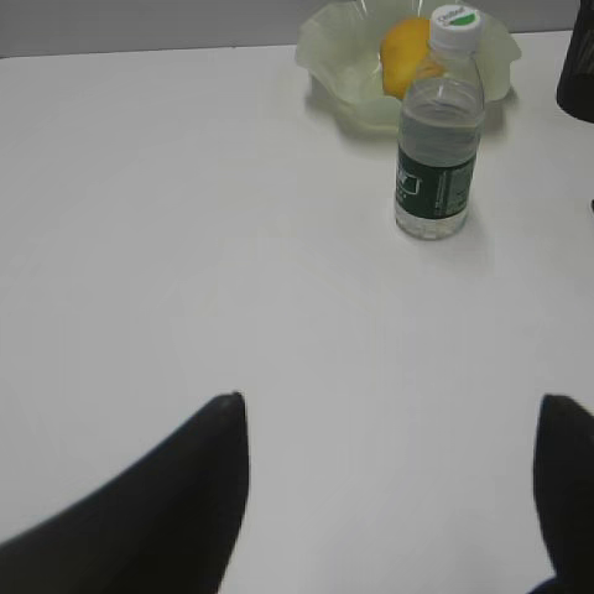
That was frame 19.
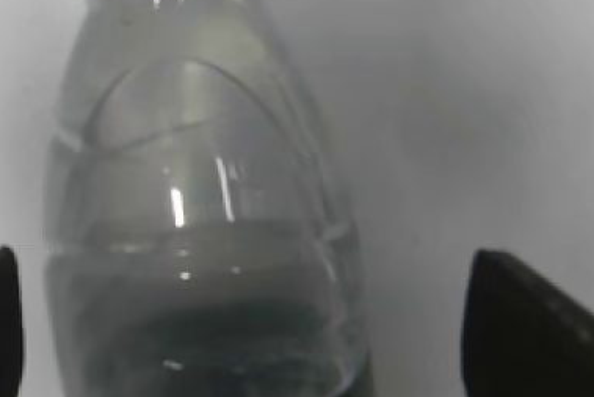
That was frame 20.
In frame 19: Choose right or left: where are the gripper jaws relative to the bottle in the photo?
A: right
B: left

B

